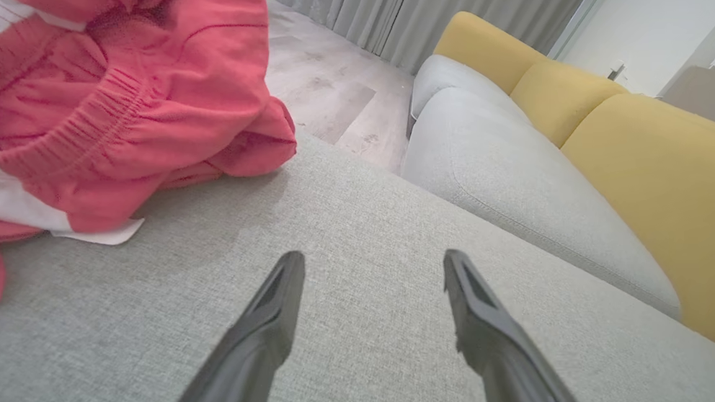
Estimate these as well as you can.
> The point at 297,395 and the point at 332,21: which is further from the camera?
the point at 332,21
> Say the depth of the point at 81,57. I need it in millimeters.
176mm
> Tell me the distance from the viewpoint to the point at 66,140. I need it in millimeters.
146mm
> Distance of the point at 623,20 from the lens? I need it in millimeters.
2200mm
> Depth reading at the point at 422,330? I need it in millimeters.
213mm
